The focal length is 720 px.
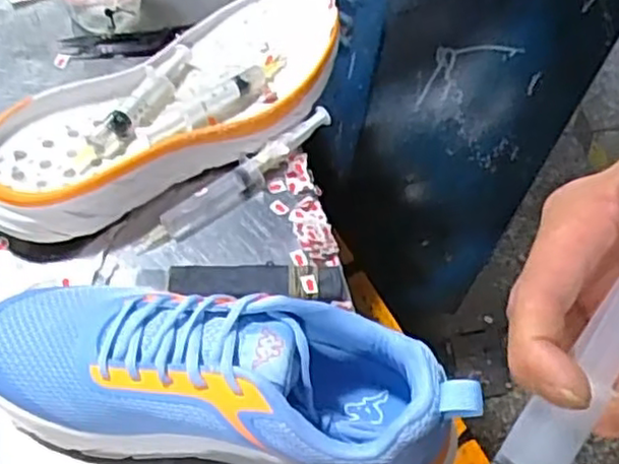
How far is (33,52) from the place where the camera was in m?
0.612

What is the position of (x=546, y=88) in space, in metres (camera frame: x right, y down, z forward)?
(0.259, -0.156, 0.804)

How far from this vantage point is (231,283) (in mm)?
490

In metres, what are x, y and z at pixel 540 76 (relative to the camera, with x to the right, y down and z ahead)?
(0.245, -0.164, 0.783)

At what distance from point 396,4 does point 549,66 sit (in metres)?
0.210

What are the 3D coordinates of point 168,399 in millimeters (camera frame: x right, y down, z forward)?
(-73, 86, 361)

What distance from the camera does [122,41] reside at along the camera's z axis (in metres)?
0.618

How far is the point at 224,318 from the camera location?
1.238 ft

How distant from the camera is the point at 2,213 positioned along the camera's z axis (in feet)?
1.535

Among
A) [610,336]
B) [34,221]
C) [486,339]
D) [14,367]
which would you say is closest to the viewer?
[610,336]

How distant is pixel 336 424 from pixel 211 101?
265mm

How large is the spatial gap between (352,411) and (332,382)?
2.1 centimetres

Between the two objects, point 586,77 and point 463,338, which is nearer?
point 586,77

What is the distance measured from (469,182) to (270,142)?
445 mm

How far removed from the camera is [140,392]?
1.195 ft

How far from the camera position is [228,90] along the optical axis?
546 millimetres

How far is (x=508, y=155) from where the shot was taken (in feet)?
2.952

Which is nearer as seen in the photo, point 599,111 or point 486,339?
point 486,339

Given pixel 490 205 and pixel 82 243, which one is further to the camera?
pixel 490 205

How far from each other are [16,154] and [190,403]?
0.248 m

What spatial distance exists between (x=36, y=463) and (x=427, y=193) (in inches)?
24.88

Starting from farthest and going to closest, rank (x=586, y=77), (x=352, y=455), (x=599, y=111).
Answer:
(x=599, y=111)
(x=586, y=77)
(x=352, y=455)

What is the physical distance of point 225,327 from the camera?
37.1cm
